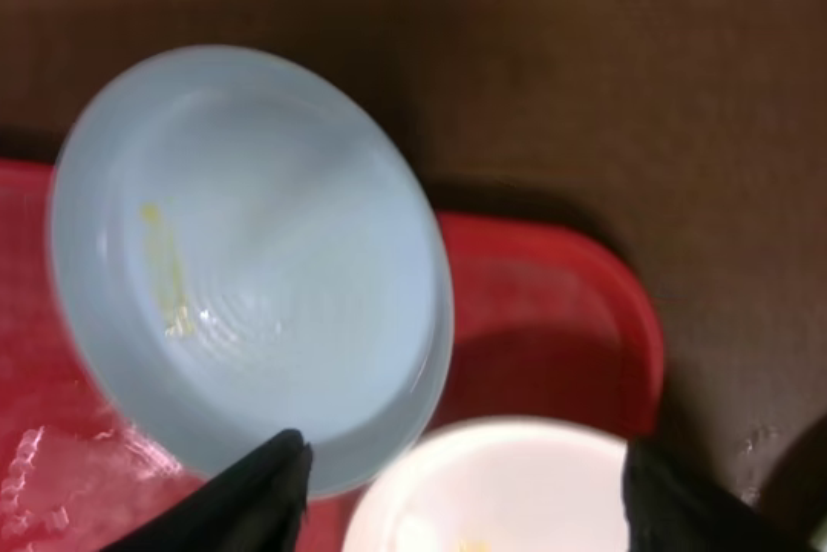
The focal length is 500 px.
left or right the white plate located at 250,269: left
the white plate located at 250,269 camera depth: 8.7 inches
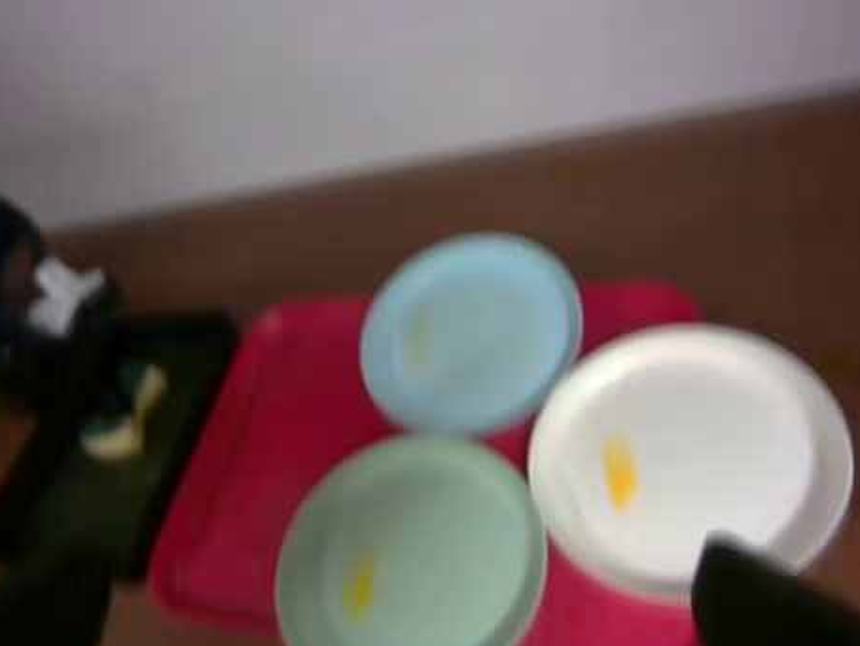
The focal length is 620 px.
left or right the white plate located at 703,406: right
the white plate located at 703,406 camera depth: 16.0 inches
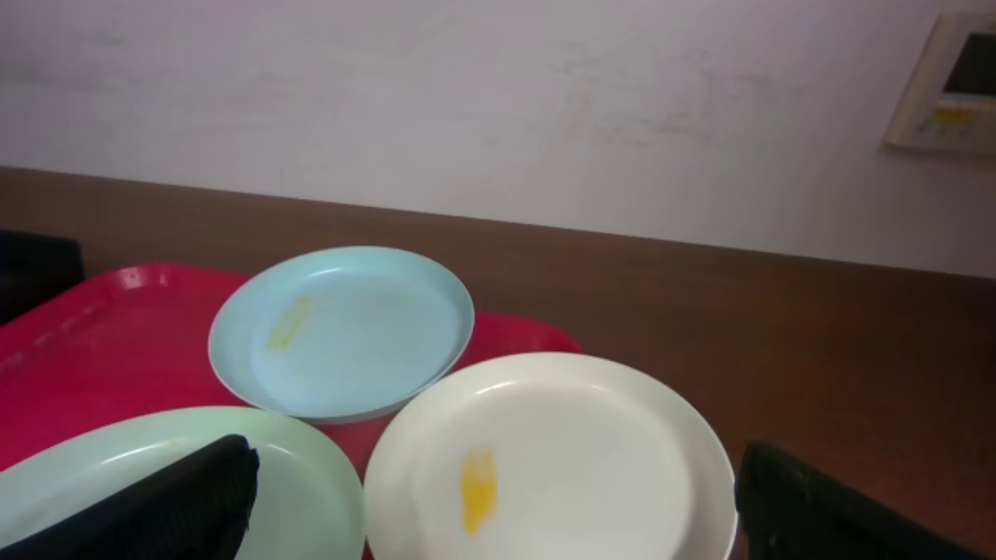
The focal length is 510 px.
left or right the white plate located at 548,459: right
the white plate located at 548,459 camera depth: 11.3 inches
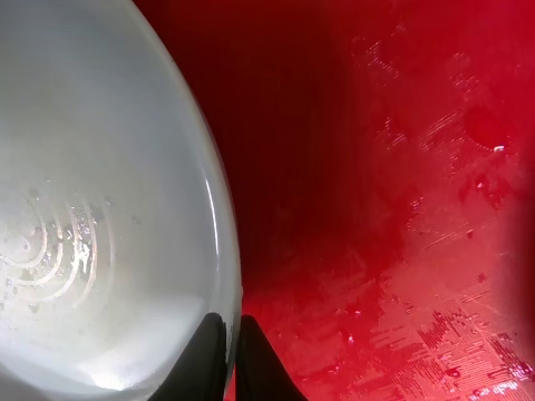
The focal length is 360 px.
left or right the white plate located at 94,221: left
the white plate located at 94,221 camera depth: 4.5 inches
